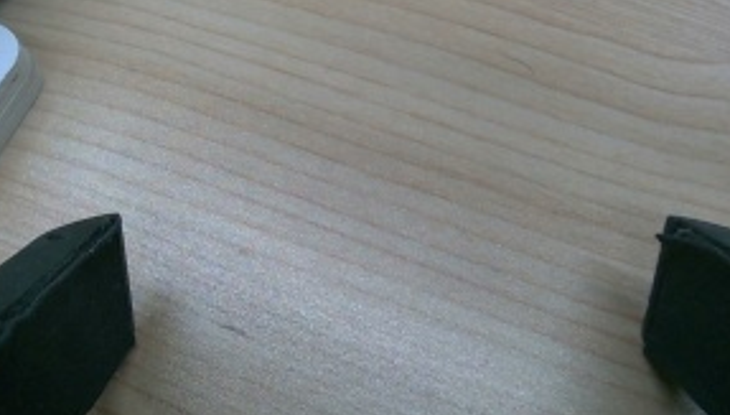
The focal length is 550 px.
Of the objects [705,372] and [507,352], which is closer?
[705,372]

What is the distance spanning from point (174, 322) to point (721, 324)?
0.275ft

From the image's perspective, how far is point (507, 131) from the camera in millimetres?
118

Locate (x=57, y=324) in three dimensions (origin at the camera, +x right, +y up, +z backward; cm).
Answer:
(-3.6, -1.4, -6.3)

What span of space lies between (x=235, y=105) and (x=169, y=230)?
3.1 cm

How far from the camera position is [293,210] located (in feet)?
0.355

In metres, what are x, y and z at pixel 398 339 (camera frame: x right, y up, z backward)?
(0.006, -0.023, -0.098)

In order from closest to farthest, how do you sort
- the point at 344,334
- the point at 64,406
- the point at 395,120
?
the point at 64,406
the point at 344,334
the point at 395,120

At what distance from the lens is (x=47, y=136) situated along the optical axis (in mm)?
113

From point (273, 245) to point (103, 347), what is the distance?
3.8cm

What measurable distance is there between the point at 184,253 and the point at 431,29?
0.076 m

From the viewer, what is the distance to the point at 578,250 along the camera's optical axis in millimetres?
107

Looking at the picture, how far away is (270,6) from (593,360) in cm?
10.3

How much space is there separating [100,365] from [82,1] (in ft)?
0.318

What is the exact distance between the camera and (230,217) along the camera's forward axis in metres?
0.107

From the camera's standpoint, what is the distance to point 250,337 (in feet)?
0.318

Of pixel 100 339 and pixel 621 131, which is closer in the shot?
pixel 100 339

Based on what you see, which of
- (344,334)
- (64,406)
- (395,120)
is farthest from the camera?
(395,120)

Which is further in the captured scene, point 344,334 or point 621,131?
point 621,131

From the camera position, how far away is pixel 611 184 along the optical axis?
0.114 metres

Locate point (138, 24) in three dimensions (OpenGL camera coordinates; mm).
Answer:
(-54, 43, -128)

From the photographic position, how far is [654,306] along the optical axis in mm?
85

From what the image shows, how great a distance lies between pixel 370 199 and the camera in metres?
0.110
